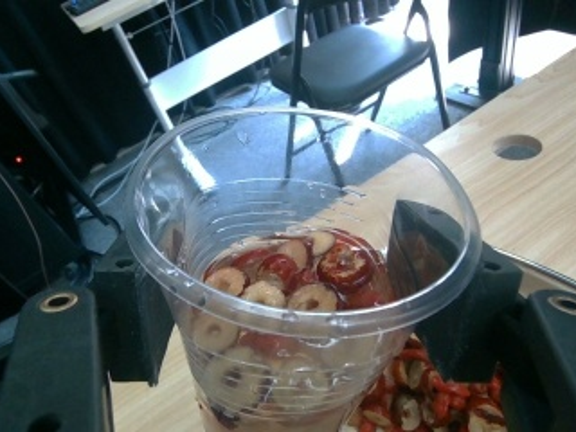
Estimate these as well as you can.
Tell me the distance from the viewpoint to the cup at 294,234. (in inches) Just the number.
5.5
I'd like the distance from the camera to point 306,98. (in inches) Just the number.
42.4
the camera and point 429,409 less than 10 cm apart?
No
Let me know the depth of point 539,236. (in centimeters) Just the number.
39.2
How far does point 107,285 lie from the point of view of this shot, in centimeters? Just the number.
7.2
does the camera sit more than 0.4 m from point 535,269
No
